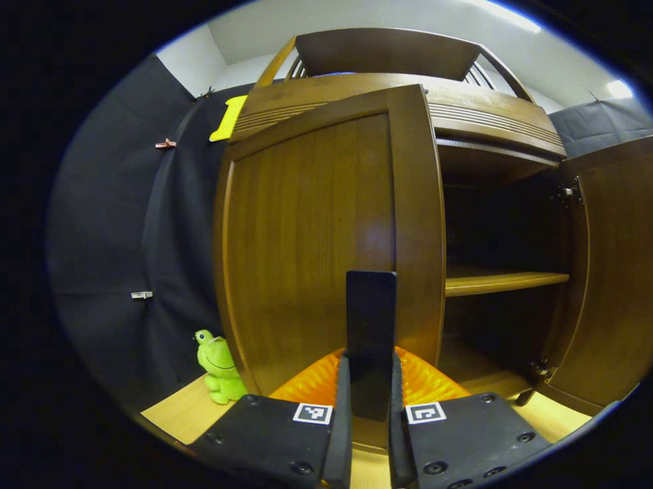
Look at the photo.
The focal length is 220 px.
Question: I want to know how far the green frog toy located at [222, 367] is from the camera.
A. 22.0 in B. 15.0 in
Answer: B.

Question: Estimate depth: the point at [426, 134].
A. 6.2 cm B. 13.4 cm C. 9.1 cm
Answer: B.

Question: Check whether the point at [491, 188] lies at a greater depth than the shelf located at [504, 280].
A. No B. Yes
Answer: B.

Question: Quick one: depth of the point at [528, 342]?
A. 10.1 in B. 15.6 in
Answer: A.

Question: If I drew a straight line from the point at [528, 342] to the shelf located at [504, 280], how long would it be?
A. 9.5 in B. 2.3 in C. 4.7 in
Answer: A.

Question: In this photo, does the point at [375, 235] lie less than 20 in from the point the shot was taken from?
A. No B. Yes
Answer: B.

